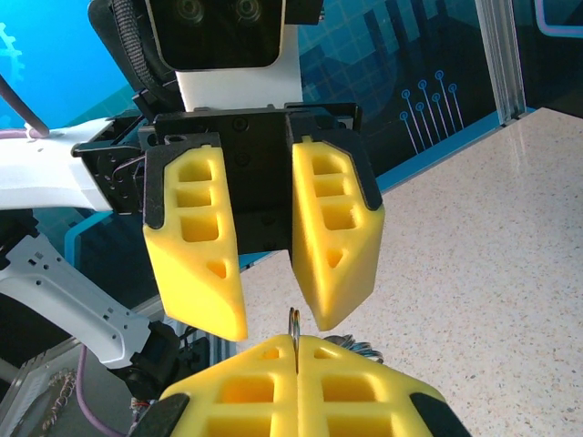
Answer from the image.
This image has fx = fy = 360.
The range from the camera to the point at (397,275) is 546 mm.
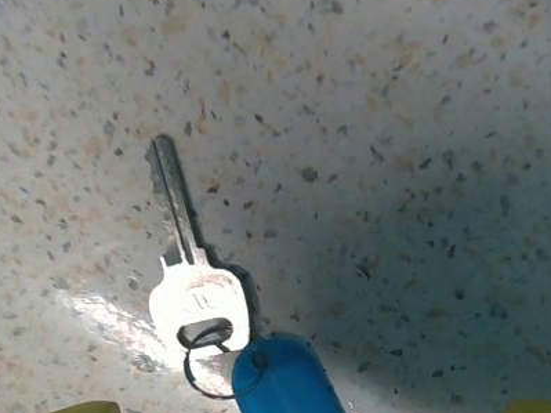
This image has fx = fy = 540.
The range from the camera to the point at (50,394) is 140 mm.
